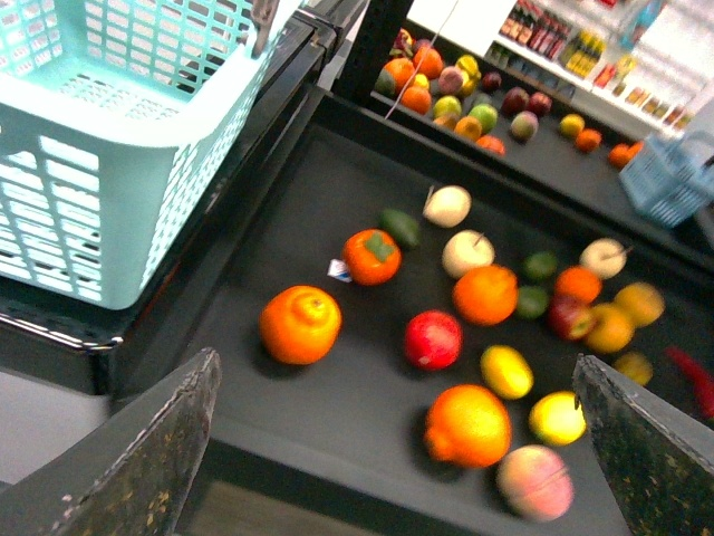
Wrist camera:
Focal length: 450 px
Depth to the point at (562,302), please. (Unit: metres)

0.783 m.

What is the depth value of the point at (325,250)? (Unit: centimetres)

68.0 cm.

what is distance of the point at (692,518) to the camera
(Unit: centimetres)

7.0 cm.

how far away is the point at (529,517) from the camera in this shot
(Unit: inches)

19.6 in.

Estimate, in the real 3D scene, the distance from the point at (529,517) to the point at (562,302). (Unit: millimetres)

400 mm.

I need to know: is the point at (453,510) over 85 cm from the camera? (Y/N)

N.

